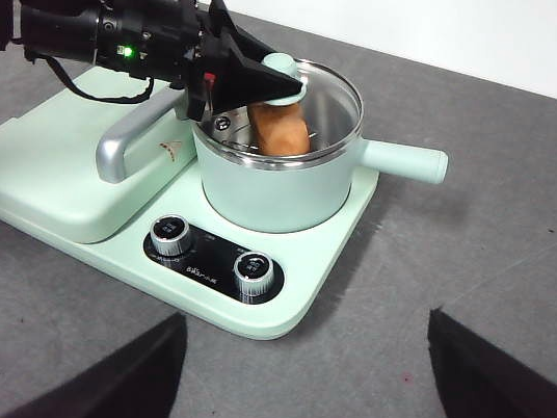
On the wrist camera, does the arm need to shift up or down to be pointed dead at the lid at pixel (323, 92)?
up
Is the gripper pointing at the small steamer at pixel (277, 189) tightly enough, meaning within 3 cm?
no
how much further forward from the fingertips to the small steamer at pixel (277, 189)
27.1 cm
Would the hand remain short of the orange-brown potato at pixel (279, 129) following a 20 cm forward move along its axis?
yes
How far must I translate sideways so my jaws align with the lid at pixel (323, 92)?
1.8 cm right
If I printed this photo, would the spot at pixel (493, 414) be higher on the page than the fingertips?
no
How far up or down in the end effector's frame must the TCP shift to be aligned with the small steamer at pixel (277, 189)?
5.1 cm down
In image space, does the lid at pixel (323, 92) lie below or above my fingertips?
above
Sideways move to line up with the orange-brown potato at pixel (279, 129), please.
2.4 cm left
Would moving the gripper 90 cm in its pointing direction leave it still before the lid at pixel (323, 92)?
no
